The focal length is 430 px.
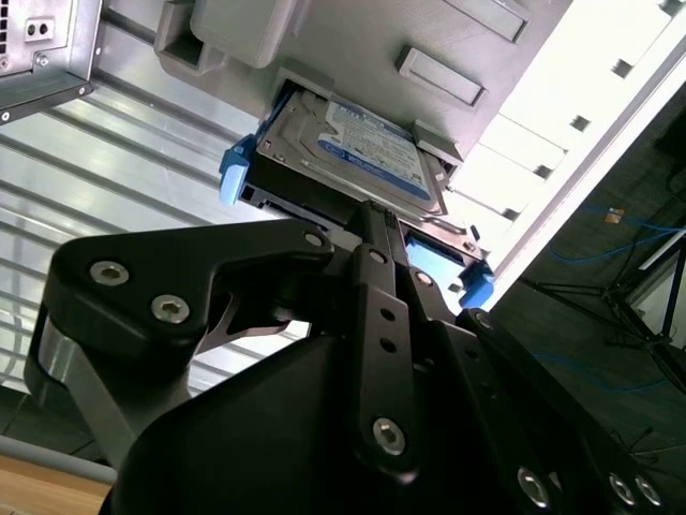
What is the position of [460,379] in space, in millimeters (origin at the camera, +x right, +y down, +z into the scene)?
(24, 25, 84)

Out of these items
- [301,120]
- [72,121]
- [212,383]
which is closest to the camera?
[301,120]

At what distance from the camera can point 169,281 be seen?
0.259ft

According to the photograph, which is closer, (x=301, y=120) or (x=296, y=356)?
(x=296, y=356)

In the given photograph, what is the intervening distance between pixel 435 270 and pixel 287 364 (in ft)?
0.351

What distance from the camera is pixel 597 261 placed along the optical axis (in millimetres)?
1290

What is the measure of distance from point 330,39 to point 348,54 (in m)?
0.014

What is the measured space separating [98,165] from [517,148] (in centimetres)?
31.7

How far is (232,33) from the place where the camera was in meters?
0.143

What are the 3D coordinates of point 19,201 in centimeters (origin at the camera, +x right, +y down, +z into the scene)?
(-26.5, -4.4, 34.4)

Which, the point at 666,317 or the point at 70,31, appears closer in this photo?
the point at 70,31

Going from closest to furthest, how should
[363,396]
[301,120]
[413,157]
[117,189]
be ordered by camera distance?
[363,396] → [301,120] → [413,157] → [117,189]

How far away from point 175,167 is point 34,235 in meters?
0.150

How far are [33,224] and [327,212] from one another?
12.48 inches

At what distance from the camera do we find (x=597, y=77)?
0.279 meters

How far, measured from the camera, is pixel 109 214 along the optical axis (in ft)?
1.138

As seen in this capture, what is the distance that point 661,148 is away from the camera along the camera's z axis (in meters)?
1.114

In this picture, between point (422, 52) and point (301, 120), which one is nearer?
point (301, 120)

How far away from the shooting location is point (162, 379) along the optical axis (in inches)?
2.92

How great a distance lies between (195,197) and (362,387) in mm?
299

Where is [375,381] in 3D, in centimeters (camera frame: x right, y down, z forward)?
(0.6, 2.2, 7.4)

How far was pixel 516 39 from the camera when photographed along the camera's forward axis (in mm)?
254

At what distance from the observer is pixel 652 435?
1.730 m
